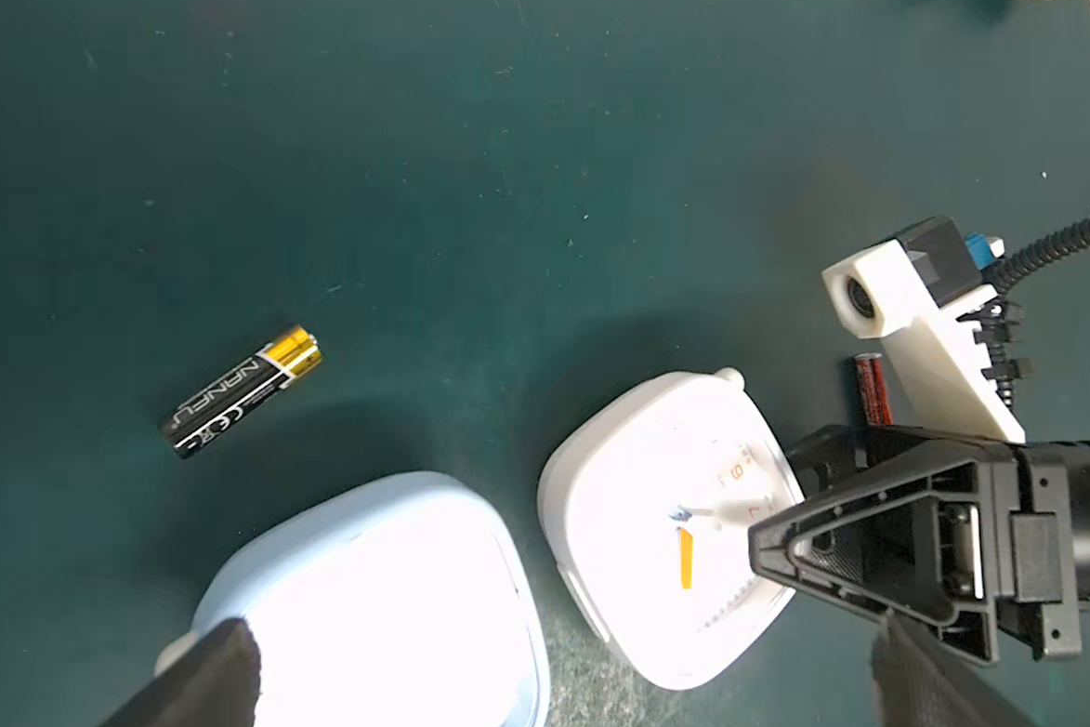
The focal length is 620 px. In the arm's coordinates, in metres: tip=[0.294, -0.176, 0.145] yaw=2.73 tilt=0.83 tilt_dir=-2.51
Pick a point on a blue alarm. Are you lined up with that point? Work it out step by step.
Blue alarm: pixel (375, 669)
Where the gripper would land if lowered straight down: (408, 573)
Offset right in the picture ≈ -0.007 m
Offset up in the picture ≈ -0.022 m
Picture right, in the arm's axes = (cos(yaw), sin(yaw)) = (cos(2.73), sin(2.73)) = (-0.916, 0.400)
Picture up, in the arm's axes = (-sin(yaw), cos(yaw)) = (-0.400, -0.916)
Move = offset right × picture right + offset up × picture up = -0.007 × (-0.916, 0.400) + (-0.022) × (-0.400, -0.916) = (0.015, 0.017) m
Goal = tip + move = (0.294, -0.176) + (0.015, 0.017) = (0.309, -0.159) m
Distance to move = √(0.015² + 0.017²) = 0.023 m
Lined up (within 0.02 m)? 0.023 ≥ 0.02, so no
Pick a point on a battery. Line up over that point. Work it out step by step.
Battery: pixel (241, 395)
Where the gripper would land if lowered straight down: (408, 573)
Offset right in the picture ≈ -0.045 m
Offset up in the picture ≈ 0.048 m
Picture right, in the arm's axes = (cos(yaw), sin(yaw)) = (cos(2.73), sin(2.73)) = (-0.916, 0.400)
Picture up, in the arm's axes = (-sin(yaw), cos(yaw)) = (-0.400, -0.916)
Move = offset right × picture right + offset up × picture up = -0.045 × (-0.916, 0.400) + 0.048 × (-0.400, -0.916) = (0.022, -0.062) m
Goal = tip + move = (0.294, -0.176) + (0.022, -0.062) = (0.316, -0.238) m
Distance to move = √(0.022² + (-0.062)²) = 0.066 m
Lined up before the move (within 0.02 m)? 0.066 ≥ 0.02, so no
